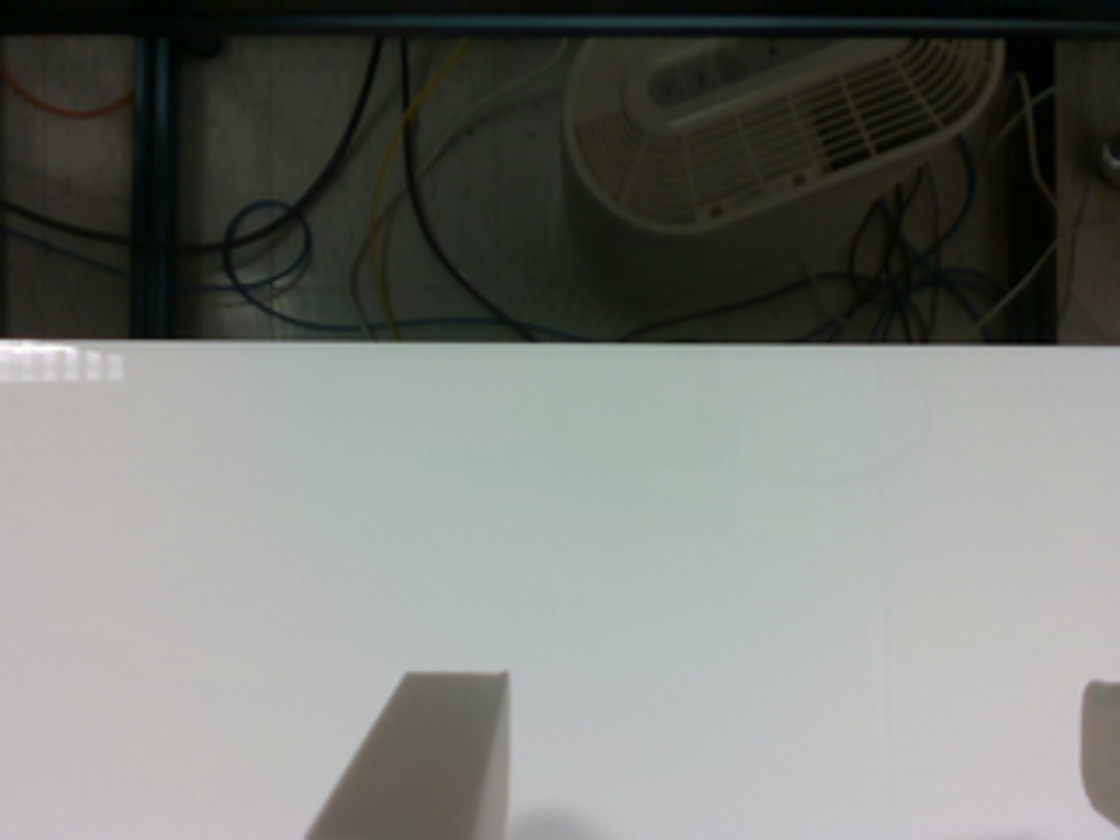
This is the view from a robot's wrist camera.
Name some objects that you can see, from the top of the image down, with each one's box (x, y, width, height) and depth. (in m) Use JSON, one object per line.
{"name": "black cable", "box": [399, 38, 137, 305], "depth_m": 1.421}
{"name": "black cable", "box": [0, 38, 382, 218], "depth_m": 1.441}
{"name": "white cable", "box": [350, 38, 220, 235], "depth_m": 1.436}
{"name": "blue cable", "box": [872, 136, 122, 207], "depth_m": 1.401}
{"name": "blue cable", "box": [872, 270, 122, 73], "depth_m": 1.398}

